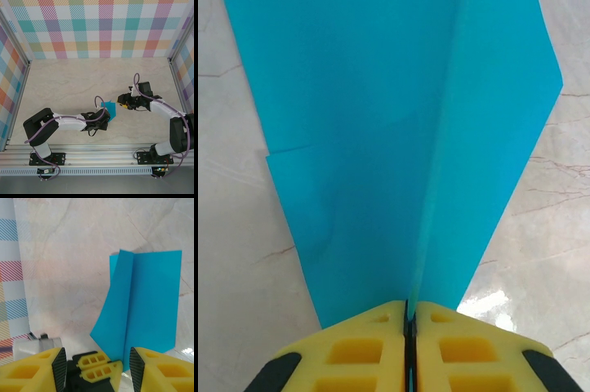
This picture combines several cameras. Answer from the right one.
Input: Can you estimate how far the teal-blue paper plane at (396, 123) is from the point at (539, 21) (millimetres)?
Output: 63
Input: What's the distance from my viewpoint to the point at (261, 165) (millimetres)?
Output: 88
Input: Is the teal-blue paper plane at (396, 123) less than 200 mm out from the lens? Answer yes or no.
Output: Yes.
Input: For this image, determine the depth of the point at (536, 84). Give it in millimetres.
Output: 106
